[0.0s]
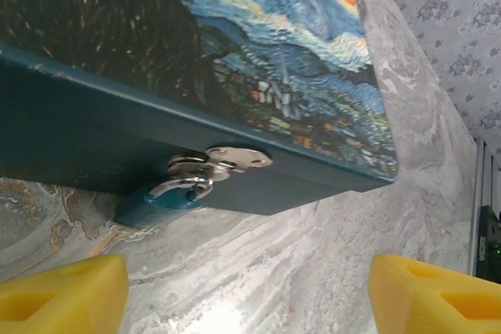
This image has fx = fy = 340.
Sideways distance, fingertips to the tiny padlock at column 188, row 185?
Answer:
2.0 centimeters to the left
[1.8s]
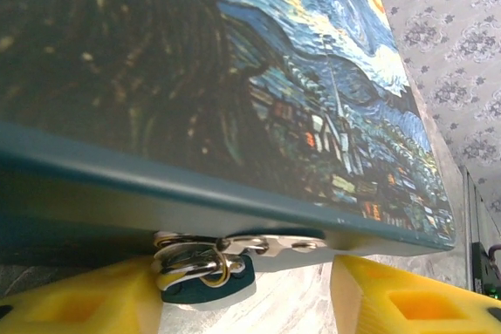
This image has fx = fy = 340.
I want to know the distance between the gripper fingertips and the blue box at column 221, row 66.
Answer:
approx. 6.1 centimeters
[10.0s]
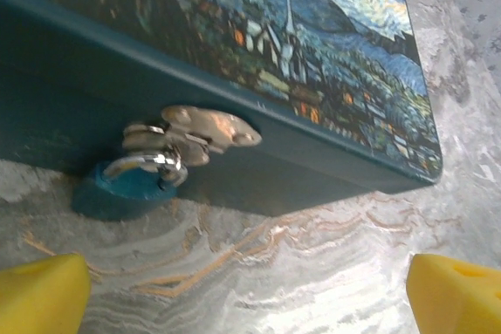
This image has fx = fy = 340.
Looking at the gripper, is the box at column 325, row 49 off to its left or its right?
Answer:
right
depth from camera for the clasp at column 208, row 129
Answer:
approx. 7.5 centimeters
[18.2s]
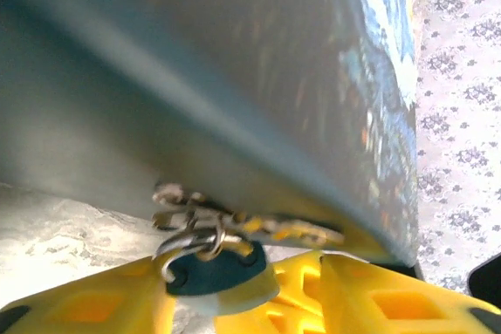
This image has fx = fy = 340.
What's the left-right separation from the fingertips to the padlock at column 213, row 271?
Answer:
0.8 centimeters to the left
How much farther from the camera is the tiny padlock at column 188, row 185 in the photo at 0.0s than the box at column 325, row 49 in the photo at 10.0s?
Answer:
2.6 centimeters
